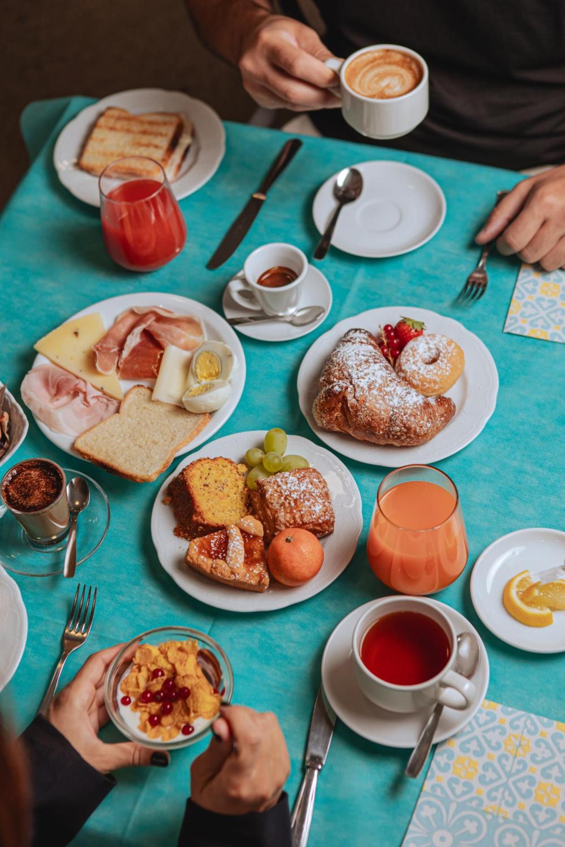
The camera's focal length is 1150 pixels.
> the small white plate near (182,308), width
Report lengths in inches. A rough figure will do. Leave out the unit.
9
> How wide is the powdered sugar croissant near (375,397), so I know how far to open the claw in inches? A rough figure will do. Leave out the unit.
3
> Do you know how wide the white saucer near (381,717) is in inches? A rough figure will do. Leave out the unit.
5
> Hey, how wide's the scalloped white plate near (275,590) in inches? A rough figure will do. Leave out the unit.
8
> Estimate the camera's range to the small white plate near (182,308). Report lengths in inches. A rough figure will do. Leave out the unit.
50
